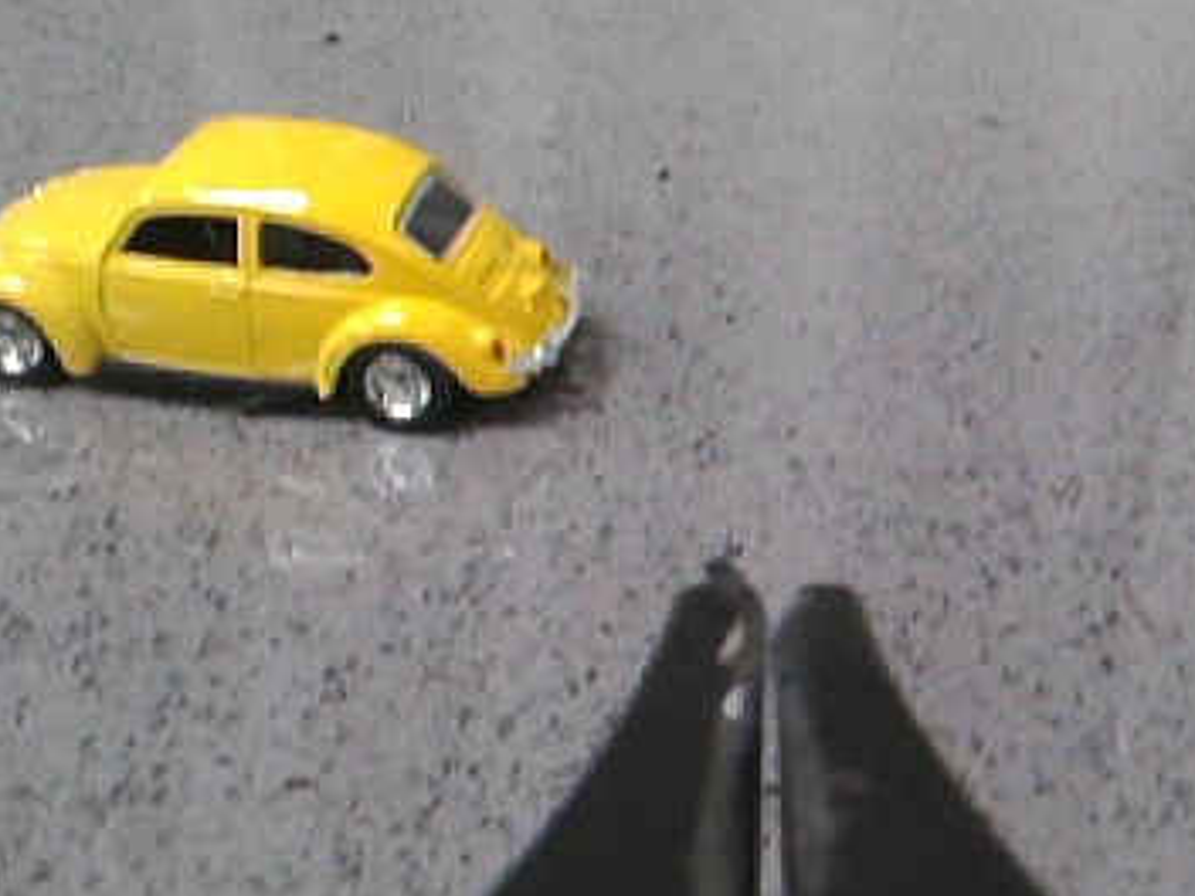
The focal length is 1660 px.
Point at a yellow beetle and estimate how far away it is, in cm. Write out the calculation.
Location: (314, 252)
Edges: (247, 378), (277, 119)
Apparent span = √((277 − 247)² + (378 − 119)²) = 261 px
Real span ≈ 4.7 cm
Distance = focal length × real span / apparent span = 1660 × 4.7 / 261 = 29.9 cm
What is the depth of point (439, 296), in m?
0.28
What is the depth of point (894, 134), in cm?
41.2
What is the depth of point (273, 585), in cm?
24.6
